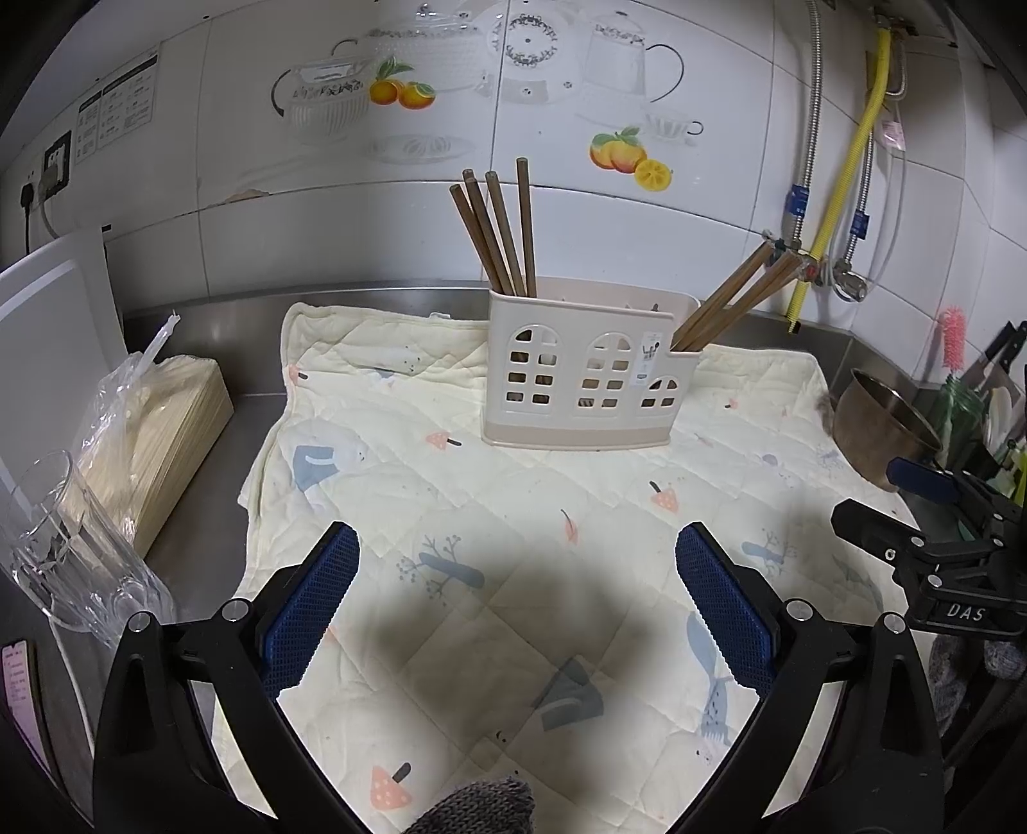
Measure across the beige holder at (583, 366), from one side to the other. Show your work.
Actual size ~ 15.6 cm
Opposite edges: (588, 449), (598, 281)
Apparent size = sqrt((598 - 588)**2 + (449 - 281)**2) = 168 px
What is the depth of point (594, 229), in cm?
38.8
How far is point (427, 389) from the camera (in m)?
0.399
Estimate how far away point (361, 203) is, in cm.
33.3
